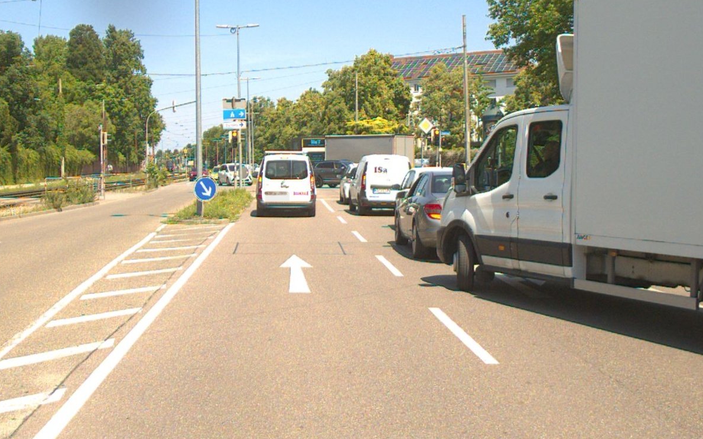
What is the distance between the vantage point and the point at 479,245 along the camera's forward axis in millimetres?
11823

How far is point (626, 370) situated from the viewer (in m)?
7.55

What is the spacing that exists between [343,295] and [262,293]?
99 centimetres

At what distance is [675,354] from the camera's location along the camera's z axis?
8.17 m

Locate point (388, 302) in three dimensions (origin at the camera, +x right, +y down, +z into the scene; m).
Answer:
(0.41, 0.89, 10.85)

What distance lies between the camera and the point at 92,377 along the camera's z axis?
6751 millimetres

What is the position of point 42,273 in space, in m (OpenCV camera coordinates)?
(-4.41, 0.74, 13.41)

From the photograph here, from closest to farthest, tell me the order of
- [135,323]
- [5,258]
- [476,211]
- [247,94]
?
[135,323] < [476,211] < [5,258] < [247,94]

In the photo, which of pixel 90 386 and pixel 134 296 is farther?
pixel 134 296

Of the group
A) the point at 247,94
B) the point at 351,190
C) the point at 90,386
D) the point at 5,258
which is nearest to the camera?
the point at 90,386

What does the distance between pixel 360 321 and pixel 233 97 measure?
1598 inches

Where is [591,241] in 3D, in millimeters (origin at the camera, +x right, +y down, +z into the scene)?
(2414, 210, 9831)

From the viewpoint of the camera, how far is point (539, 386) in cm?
688

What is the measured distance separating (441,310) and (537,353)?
2.36 meters

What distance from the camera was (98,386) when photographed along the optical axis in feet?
21.1

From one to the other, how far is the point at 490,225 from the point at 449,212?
1.05m

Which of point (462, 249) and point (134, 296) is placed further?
point (462, 249)

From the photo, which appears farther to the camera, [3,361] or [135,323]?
[135,323]

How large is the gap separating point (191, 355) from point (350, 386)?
1597mm

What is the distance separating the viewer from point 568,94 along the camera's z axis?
10768mm

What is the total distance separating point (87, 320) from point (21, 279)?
12.2ft

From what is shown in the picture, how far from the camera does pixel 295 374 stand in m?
7.02

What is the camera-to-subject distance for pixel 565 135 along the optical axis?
10.2m
